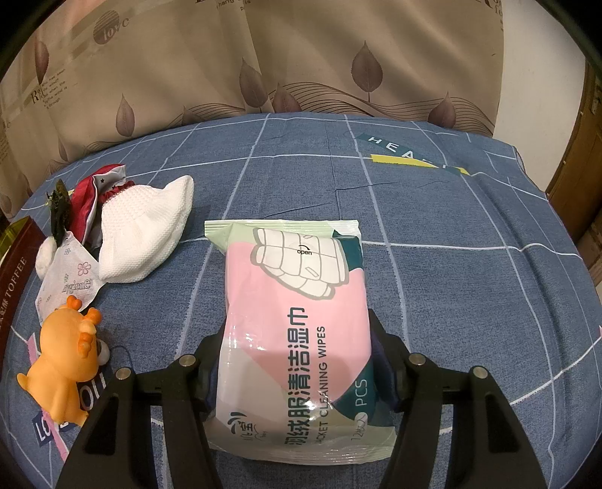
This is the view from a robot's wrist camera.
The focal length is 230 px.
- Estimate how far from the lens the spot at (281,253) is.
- 102 millimeters
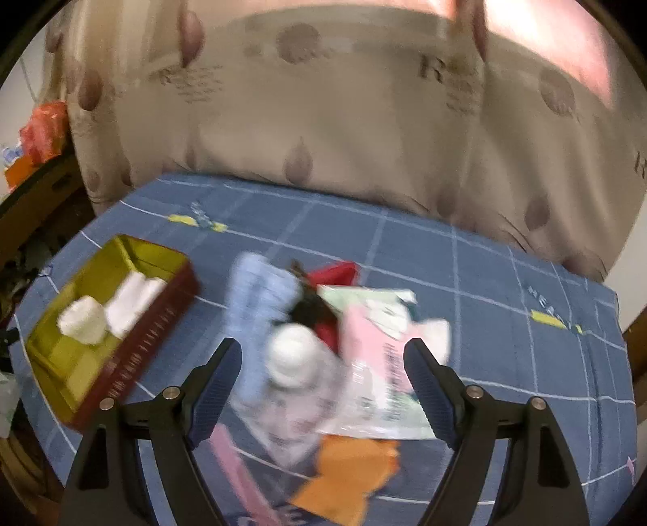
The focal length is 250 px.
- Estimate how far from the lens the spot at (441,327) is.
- 204 millimeters
